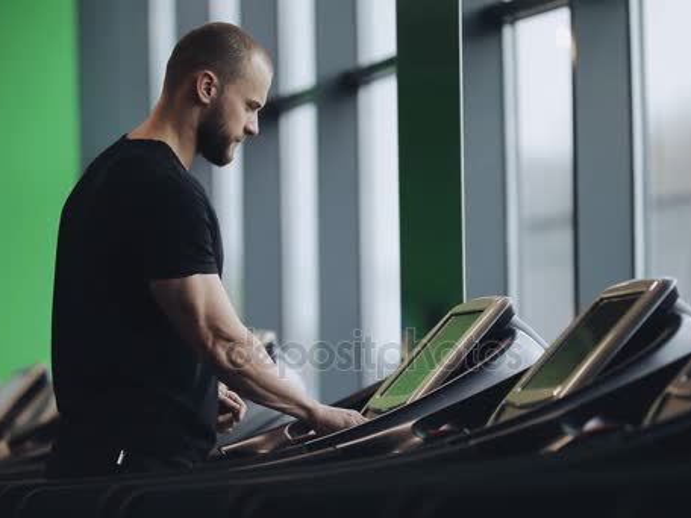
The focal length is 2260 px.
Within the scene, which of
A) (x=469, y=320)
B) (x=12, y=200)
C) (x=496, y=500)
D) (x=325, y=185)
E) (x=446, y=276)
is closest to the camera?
(x=496, y=500)

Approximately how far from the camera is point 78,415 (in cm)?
366

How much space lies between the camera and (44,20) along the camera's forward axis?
13985mm

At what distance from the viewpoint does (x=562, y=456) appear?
7.11 ft

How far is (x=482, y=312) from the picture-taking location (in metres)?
4.24

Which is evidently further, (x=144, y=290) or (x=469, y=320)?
(x=469, y=320)

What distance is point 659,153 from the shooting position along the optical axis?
7658mm

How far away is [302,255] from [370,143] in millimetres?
1136

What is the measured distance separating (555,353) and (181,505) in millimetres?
959

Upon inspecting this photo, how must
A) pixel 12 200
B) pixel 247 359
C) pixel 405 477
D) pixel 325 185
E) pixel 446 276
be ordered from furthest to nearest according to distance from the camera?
pixel 12 200 > pixel 325 185 > pixel 446 276 > pixel 247 359 > pixel 405 477

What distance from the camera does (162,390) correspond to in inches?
142

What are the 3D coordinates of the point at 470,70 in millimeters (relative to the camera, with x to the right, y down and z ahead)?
(470, -709, 8468)

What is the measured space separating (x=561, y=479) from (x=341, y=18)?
886cm

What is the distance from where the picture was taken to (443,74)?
8.33 m

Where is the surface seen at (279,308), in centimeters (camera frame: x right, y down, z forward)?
(-34, 26, 1176)

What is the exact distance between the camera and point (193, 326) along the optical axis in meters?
3.57

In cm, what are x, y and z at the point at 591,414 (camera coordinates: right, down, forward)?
(33, 21, 298)

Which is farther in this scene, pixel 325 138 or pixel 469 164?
pixel 325 138

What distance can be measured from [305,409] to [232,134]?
539 mm

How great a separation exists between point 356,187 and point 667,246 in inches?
125

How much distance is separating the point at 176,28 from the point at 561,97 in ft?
16.1

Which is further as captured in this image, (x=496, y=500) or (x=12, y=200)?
(x=12, y=200)

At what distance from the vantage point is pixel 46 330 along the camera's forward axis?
14.0 m
